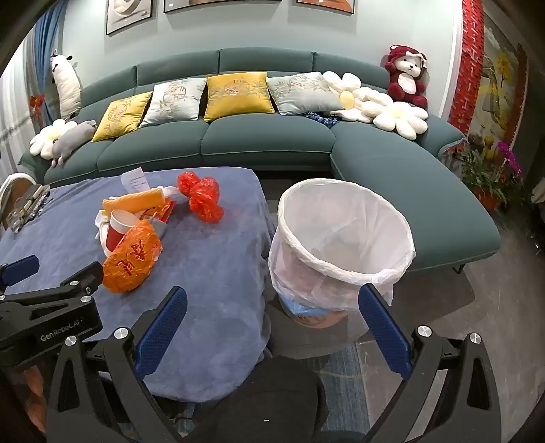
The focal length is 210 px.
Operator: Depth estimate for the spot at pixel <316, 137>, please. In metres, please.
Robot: 1.003 m.
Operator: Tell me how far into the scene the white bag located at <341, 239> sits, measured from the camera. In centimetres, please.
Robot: 48.5 cm.
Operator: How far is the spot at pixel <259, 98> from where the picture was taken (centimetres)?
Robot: 111.9 cm.
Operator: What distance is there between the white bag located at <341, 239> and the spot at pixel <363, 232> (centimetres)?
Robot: 6.0 cm.
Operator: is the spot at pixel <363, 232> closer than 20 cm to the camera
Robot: No.
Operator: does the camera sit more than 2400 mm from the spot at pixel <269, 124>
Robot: No.
